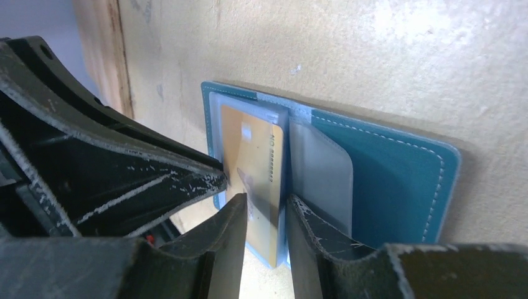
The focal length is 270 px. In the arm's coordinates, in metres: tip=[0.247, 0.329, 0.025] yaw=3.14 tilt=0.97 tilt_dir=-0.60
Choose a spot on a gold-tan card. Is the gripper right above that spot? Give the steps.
Gold-tan card: pixel (251, 136)
Where the gripper would land: (267, 200)
Error right in the picture ≈ -0.011 m
Error up in the picture ≈ 0.034 m
Picture right, in the arm's axes = (cos(yaw), sin(yaw)) = (cos(3.14), sin(3.14)) = (-1.000, 0.002)
Picture up, in the arm's axes = (-sin(yaw), cos(yaw)) = (-0.002, -1.000)
Move = error right × picture right + error up × picture up = -0.011 × (-1.000, 0.002) + 0.034 × (-0.002, -1.000) = (0.011, -0.034) m
Target = tip + move = (0.247, 0.329) + (0.011, -0.034) = (0.258, 0.295) m
Length of the move = √(0.011² + (-0.034)²) = 0.036 m
Lined up (within 0.02 m)? 0.036 ≥ 0.02, so no
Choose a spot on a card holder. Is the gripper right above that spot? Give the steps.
Card holder: pixel (406, 163)
Where the gripper would land: (267, 200)
Error right in the picture ≈ 0.065 m
Error up in the picture ≈ 0.039 m
Picture right, in the arm's axes = (cos(yaw), sin(yaw)) = (cos(3.14), sin(3.14)) = (-1.000, 0.002)
Picture up, in the arm's axes = (-sin(yaw), cos(yaw)) = (-0.002, -1.000)
Move = error right × picture right + error up × picture up = 0.065 × (-1.000, 0.002) + 0.039 × (-0.002, -1.000) = (-0.065, -0.039) m
Target = tip + move = (0.247, 0.329) + (-0.065, -0.039) = (0.182, 0.290) m
Length of the move = √((-0.065)² + (-0.039)²) = 0.076 m
Lined up (within 0.02 m)? 0.076 ≥ 0.02, so no
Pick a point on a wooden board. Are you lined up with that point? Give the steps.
Wooden board: pixel (98, 17)
Where the gripper would land: (267, 200)
Error right in the picture ≈ -0.320 m
Error up in the picture ≈ 0.125 m
Picture right, in the arm's axes = (cos(yaw), sin(yaw)) = (cos(3.14), sin(3.14)) = (-1.000, 0.002)
Picture up, in the arm's axes = (-sin(yaw), cos(yaw)) = (-0.002, -1.000)
Move = error right × picture right + error up × picture up = -0.320 × (-1.000, 0.002) + 0.125 × (-0.002, -1.000) = (0.320, -0.126) m
Target = tip + move = (0.247, 0.329) + (0.320, -0.126) = (0.567, 0.203) m
Length of the move = √(0.320² + (-0.126)²) = 0.344 m
Lined up (within 0.02 m)? 0.344 ≥ 0.02, so no
